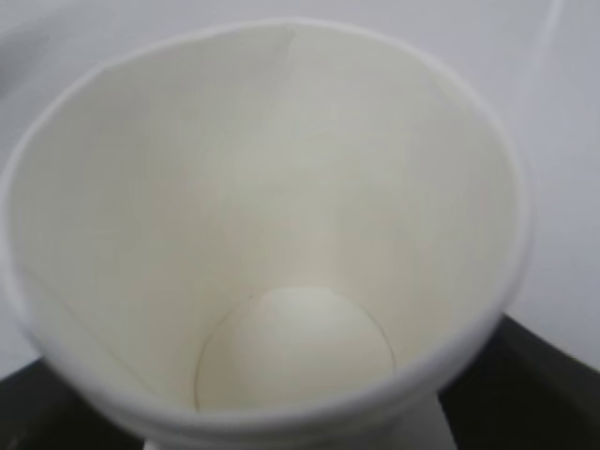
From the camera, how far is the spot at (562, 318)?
Around 13.6 cm
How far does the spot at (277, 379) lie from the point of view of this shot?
Around 13.4 cm
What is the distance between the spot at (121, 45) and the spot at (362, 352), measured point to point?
Around 21.7 cm
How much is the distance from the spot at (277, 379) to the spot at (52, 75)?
Around 20.3 cm
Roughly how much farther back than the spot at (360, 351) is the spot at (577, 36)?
Around 9.6 cm
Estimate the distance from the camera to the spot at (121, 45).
Around 25.9 cm
